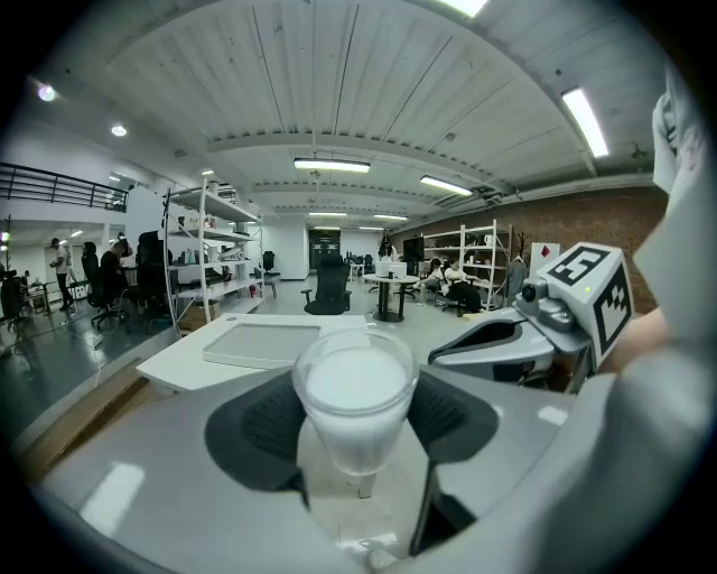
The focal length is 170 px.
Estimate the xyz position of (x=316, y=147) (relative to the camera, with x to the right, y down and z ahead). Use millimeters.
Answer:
(-555, -1867, 1852)

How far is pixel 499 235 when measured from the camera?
3085 mm

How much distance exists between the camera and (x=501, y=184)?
96.59 inches

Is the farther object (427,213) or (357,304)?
(427,213)

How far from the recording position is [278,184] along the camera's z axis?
10.903 ft

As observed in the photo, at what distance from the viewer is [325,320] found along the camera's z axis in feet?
2.60

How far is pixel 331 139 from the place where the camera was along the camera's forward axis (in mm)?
1820

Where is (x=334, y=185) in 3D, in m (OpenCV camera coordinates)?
(-0.551, -2.369, 3.588)

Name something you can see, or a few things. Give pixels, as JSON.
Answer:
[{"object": "cup", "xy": [355, 387]}]

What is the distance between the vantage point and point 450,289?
121.73 inches

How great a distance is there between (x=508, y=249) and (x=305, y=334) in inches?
163.58

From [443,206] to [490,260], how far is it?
1.84 m

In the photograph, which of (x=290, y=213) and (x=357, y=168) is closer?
(x=357, y=168)

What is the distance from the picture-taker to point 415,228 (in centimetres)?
554.4

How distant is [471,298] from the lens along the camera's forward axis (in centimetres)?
291.2

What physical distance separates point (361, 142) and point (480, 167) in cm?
210.6

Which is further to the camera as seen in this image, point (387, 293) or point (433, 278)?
point (433, 278)

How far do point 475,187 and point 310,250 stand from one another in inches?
195.64
